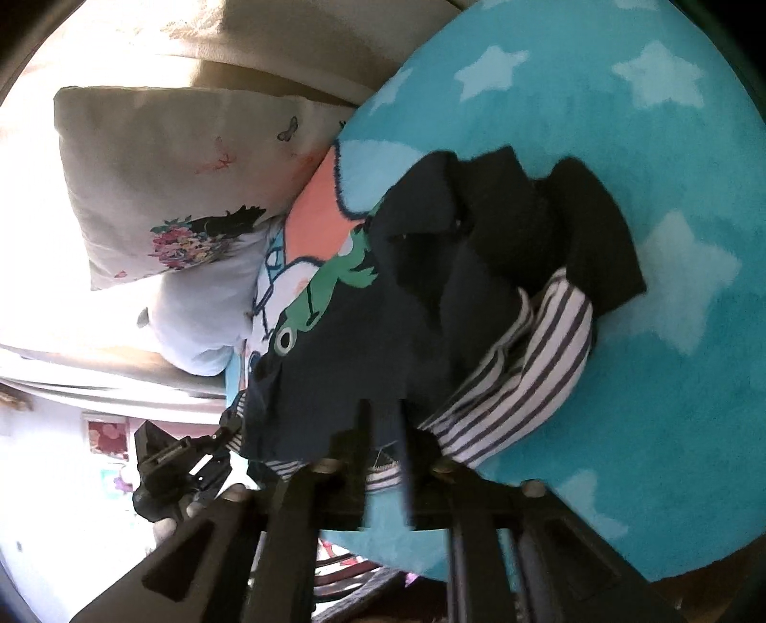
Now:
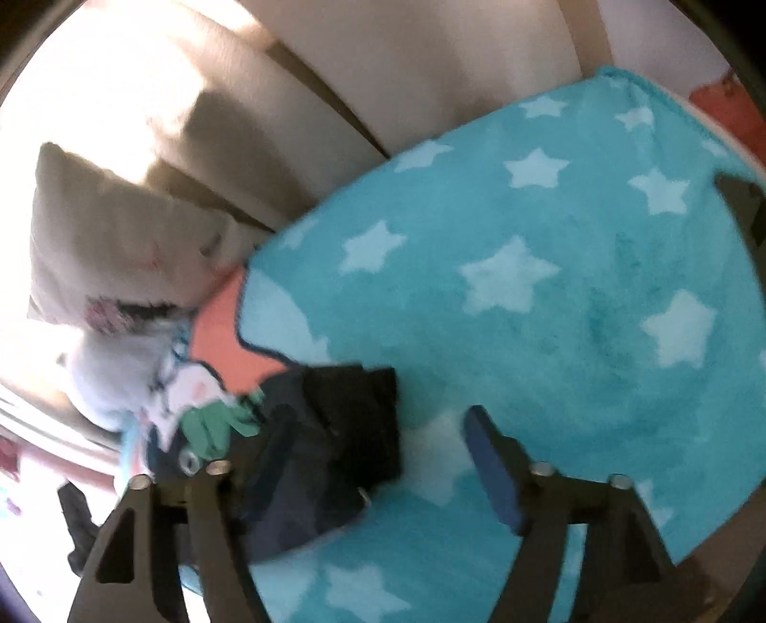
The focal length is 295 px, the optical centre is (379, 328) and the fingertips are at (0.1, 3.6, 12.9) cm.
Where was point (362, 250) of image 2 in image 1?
[480, 75]
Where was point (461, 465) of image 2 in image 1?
[714, 282]
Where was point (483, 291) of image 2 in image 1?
[646, 86]
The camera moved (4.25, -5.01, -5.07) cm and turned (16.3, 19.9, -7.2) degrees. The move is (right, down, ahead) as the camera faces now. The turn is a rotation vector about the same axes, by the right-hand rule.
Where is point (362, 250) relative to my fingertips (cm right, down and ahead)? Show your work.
Match in image 1: (480, 75)
Lens distortion: too large to triangulate
Depth ≈ 23.9 cm
Right of the camera ≈ -1.4 cm
Down from the camera ≈ -6.5 cm
From the fingertips = (right, down, depth) - fingertips = (-1.4, -6.5, 23.9) - (0.1, 3.6, 12.9) = (-1.5, -10.1, 11.0) cm
Would the fingertips close on that exact spot? no
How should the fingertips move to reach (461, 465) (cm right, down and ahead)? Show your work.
Match in image 1: (714, 282)
Lens distortion: too large to triangulate
Depth ≈ 13.7 cm
Right of the camera ≈ 4.3 cm
Down from the camera ≈ 7.1 cm
From the fingertips = (right, down, depth) - fingertips = (4.3, 7.1, 13.7) - (0.1, 3.6, 12.9) = (4.2, 3.5, 0.8) cm
Would the fingertips close on that exact spot? no
